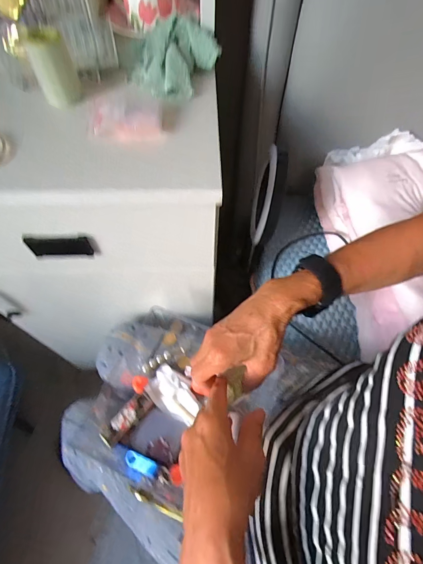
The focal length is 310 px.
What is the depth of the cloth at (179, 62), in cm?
38.1
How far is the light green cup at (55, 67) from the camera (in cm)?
33.5
